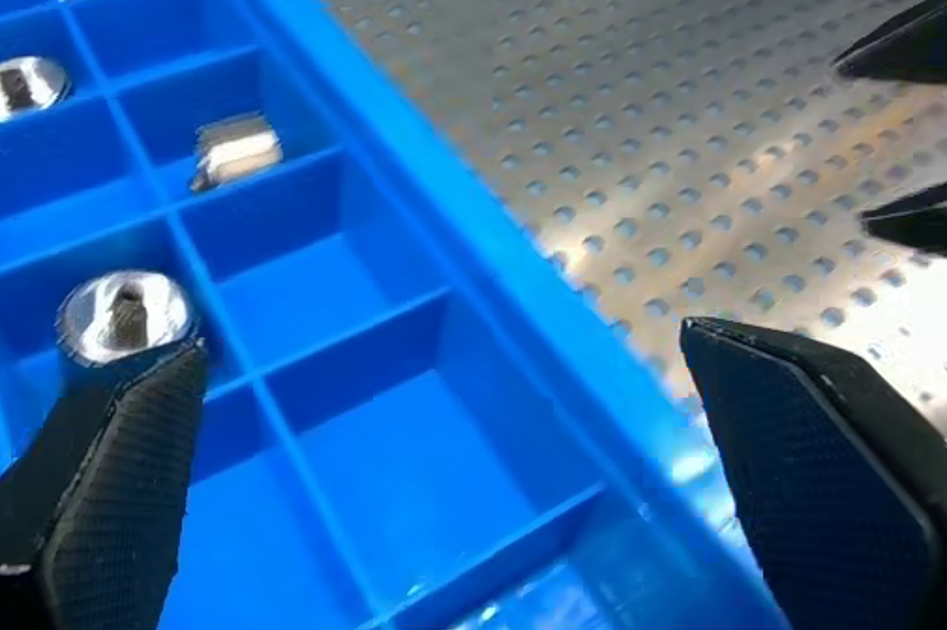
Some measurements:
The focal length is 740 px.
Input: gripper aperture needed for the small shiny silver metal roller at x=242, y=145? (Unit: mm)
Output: 24 mm
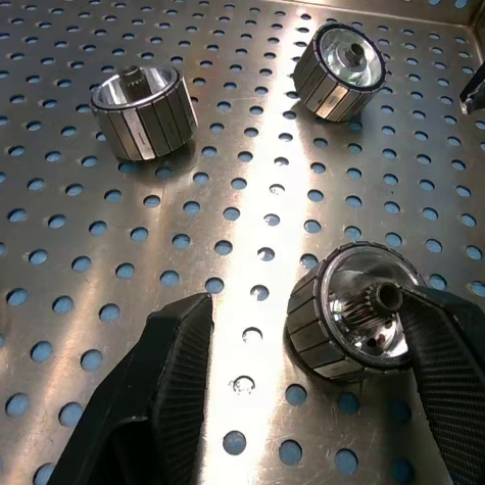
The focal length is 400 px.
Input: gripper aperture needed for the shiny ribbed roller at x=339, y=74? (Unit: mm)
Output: 35 mm
